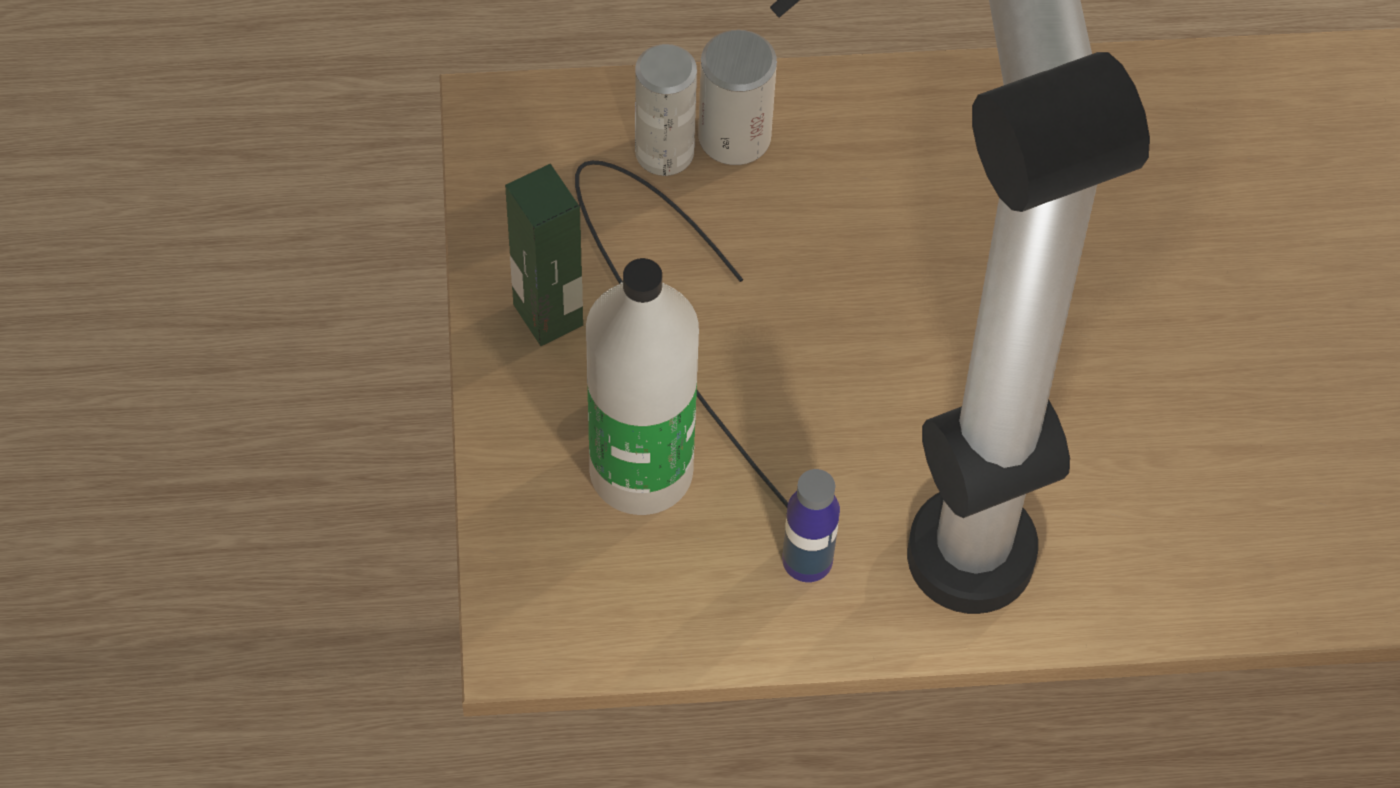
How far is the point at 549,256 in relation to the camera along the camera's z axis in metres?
2.39

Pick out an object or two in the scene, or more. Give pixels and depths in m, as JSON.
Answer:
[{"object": "bottle", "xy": [641, 391], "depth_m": 2.243}]

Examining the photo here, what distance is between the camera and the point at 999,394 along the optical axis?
2.12 metres

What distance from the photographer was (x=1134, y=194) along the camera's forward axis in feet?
8.52

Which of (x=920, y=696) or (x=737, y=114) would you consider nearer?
(x=737, y=114)

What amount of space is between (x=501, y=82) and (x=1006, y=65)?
32.15 inches

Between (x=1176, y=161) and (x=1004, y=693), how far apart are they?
2.182 ft

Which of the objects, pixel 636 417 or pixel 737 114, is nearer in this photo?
pixel 636 417

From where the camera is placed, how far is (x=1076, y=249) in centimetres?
196.7

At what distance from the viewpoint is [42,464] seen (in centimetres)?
311.8

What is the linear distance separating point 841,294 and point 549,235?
307 mm

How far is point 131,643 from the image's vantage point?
9.898 feet

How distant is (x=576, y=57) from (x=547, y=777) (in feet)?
2.97

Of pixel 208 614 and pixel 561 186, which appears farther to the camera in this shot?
pixel 208 614

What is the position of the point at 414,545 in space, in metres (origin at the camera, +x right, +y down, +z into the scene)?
(-0.305, 0.162, 3.080)

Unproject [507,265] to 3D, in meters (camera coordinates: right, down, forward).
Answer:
(-0.170, -0.113, 2.545)

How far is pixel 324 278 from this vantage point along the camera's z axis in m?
3.24

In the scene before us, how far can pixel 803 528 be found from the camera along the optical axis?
7.603ft
